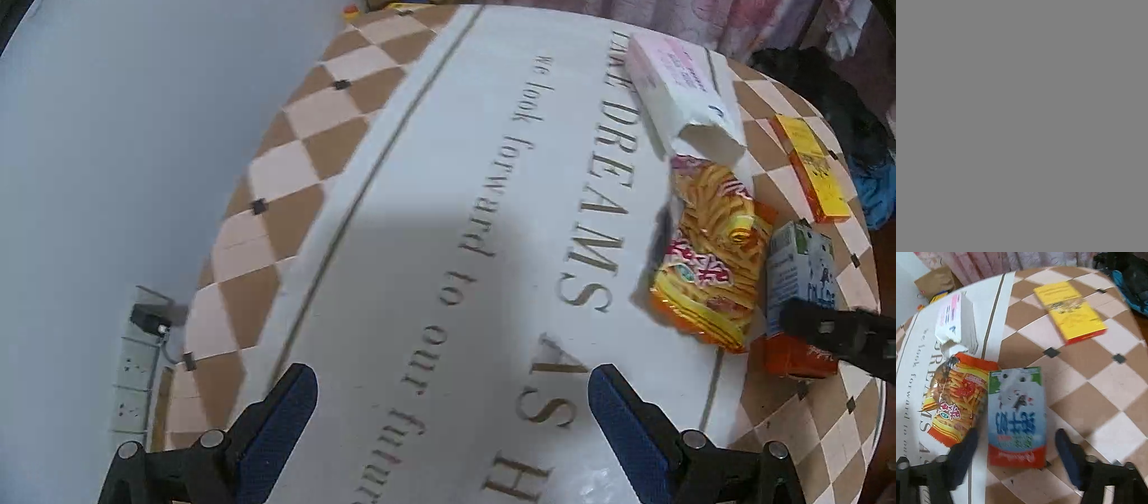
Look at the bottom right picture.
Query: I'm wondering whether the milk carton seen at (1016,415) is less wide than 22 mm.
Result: No.
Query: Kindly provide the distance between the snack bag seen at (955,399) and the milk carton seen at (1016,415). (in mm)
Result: About 84 mm.
